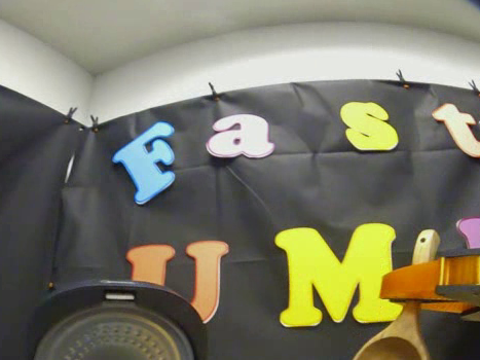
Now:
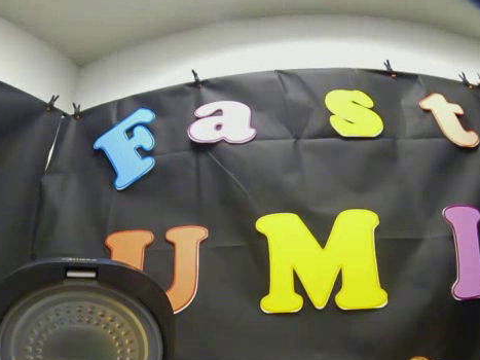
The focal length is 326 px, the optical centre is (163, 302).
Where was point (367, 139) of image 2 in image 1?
[383, 152]
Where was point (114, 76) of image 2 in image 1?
[129, 87]
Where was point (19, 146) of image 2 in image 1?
[38, 159]
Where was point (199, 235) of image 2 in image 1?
[220, 249]
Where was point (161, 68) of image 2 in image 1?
[177, 79]
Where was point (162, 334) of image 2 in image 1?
[195, 352]
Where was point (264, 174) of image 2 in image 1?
[283, 188]
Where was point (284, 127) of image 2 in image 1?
[301, 140]
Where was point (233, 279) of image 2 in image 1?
[254, 293]
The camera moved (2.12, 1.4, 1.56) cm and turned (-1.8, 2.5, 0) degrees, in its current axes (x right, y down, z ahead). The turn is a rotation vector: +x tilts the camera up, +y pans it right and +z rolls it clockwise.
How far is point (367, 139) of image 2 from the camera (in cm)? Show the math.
Same point in image 1: (383, 152)
Lens distortion: too large to triangulate
Depth by eye ≈ 65.8 cm
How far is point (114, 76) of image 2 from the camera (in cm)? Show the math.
Same point in image 1: (129, 87)
Lens distortion: too large to triangulate
Depth by eye ≈ 138.0 cm
